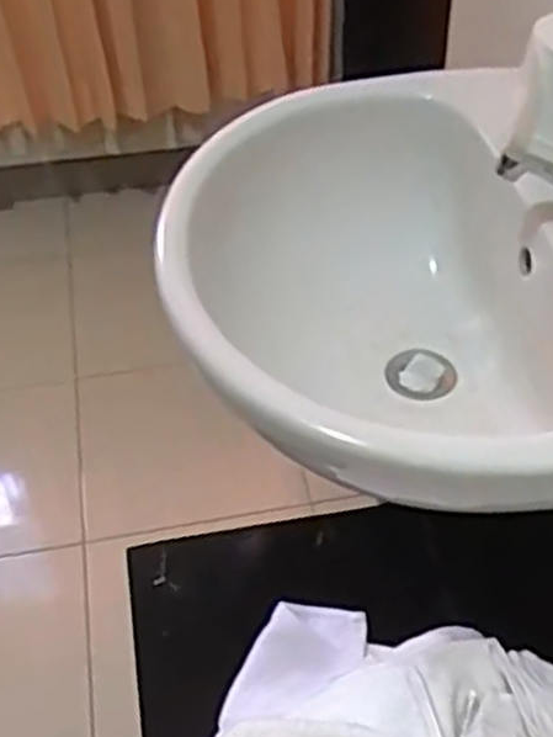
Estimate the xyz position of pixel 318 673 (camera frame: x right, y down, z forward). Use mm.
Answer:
(36, 265, 783)

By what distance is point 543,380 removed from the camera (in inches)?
27.60

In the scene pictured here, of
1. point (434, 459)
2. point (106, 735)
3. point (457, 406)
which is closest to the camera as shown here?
point (434, 459)

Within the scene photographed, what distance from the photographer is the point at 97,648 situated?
1.577 meters

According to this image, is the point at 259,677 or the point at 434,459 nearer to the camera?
the point at 434,459

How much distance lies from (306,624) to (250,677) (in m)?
0.070

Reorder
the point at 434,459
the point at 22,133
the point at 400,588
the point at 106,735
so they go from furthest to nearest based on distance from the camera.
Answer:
the point at 22,133
the point at 106,735
the point at 400,588
the point at 434,459

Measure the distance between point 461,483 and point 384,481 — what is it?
0.053 metres

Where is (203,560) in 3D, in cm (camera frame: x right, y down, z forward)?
(-7.1, 18.7, 89.2)

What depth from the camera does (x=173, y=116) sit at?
6.657 feet

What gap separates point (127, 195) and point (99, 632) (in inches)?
42.07

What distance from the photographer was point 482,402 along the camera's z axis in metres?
0.780

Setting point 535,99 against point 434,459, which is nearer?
point 434,459

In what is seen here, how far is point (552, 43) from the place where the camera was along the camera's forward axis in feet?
2.437

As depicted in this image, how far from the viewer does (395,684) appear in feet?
2.189

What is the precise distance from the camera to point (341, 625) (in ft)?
2.712

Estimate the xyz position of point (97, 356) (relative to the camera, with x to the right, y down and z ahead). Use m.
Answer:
(-0.363, -0.022, 1.900)

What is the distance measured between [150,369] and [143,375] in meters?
0.025

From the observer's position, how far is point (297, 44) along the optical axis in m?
2.096

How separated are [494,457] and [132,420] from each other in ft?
5.032

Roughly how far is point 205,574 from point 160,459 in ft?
4.268

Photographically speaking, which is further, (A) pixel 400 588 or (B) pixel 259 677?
(A) pixel 400 588

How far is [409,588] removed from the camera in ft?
3.057
